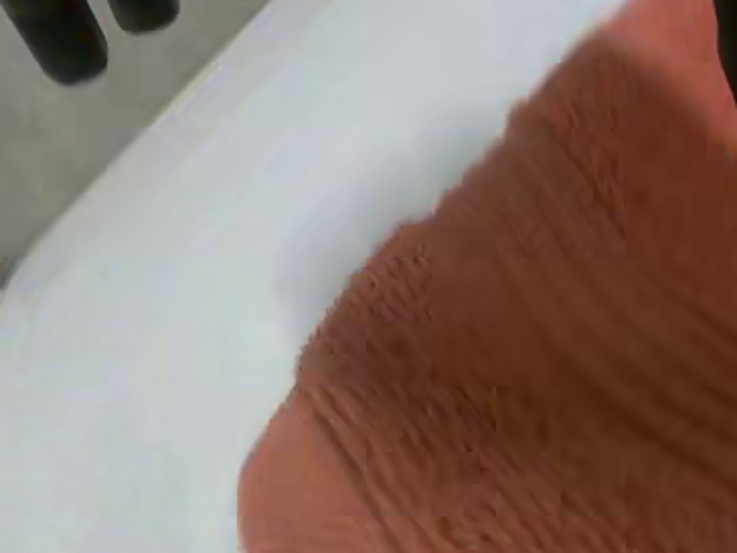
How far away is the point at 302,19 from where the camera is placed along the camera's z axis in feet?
1.683

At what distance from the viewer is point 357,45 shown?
1.427ft

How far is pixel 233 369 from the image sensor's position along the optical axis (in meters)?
0.323

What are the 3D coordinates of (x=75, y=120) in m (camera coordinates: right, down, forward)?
(-0.225, -0.120, 0.604)

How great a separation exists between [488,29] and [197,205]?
0.617 feet

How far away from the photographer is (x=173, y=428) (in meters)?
0.324

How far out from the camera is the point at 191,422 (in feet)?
1.045

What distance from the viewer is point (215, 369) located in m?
0.332

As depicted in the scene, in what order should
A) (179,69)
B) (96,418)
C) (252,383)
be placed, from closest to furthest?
(252,383) → (96,418) → (179,69)

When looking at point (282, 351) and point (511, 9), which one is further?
point (511, 9)

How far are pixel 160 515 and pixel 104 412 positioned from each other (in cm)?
9.3

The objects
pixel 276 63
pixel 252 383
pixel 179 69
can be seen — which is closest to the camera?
pixel 252 383

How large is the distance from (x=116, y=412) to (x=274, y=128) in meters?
0.175

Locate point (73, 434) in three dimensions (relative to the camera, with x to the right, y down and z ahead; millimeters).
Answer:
(-137, 73, 372)

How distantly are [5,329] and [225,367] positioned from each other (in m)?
0.283

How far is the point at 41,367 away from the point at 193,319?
13.2cm

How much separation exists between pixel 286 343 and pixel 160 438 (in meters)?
0.066

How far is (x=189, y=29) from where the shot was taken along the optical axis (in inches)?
23.43

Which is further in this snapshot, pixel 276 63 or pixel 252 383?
pixel 276 63

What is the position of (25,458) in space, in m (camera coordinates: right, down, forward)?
(-0.165, 0.087, 0.386)

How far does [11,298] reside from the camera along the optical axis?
1.907 ft

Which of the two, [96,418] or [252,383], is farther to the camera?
[96,418]

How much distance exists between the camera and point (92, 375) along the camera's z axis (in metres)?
0.400
